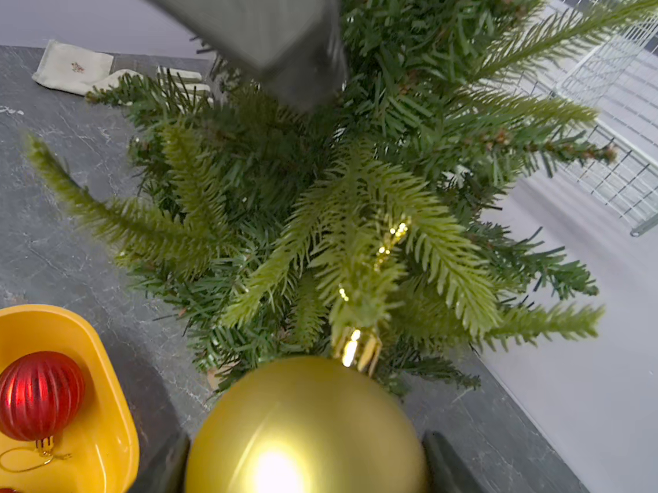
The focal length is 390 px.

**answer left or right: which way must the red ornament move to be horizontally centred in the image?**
Right.

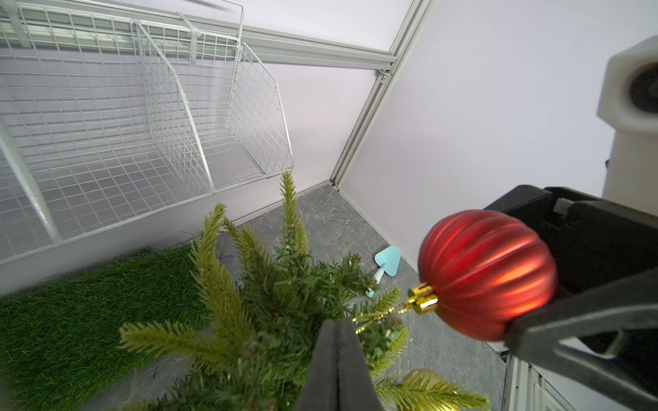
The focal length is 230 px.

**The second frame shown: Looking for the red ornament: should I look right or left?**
Right.

